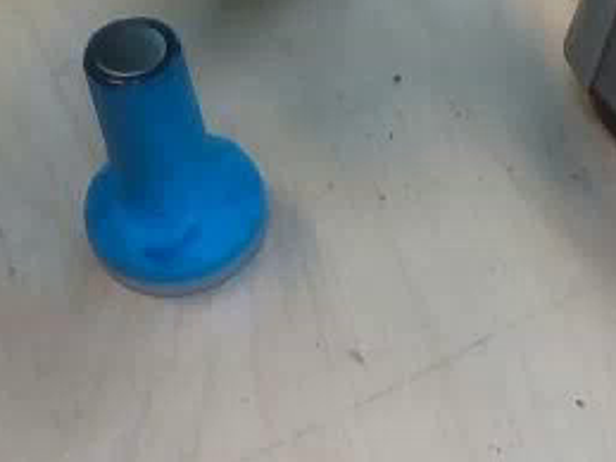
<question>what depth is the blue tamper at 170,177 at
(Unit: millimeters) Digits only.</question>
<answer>375</answer>
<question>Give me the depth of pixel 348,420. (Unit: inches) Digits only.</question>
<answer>14.3</answer>
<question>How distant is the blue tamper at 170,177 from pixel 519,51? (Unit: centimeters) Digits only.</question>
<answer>12.3</answer>
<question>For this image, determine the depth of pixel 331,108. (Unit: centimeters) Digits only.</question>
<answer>43.0</answer>
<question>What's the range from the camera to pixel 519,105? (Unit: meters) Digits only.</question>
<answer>0.421</answer>
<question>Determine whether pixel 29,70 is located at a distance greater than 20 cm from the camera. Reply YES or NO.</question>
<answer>YES.</answer>
